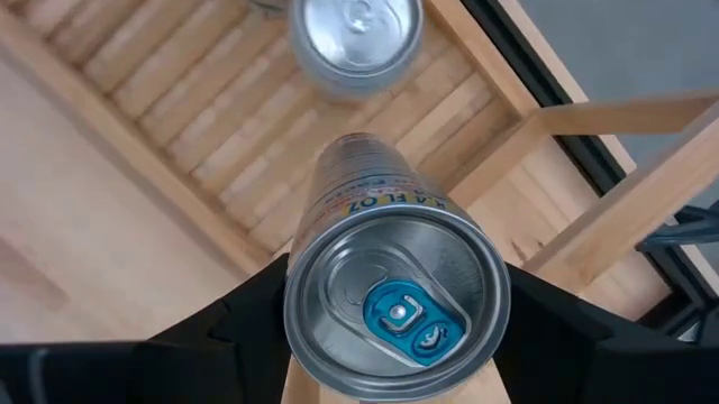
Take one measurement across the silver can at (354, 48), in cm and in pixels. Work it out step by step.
Actual span: about 5.7 cm
Edges: (293, 48), (418, 48)
Span in pixels = 418 - 293 = 125 px
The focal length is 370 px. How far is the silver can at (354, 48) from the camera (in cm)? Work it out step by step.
Depth = focal length * actual span / span in pixels = 370 * 5.7 / 125 = 16.9 cm
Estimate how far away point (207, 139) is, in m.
0.28
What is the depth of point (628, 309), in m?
0.34
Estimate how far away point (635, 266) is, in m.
0.33
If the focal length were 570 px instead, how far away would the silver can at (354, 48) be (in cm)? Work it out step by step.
Depth = focal length * actual span / span in pixels = 570 * 5.7 / 125 = 26.0 cm
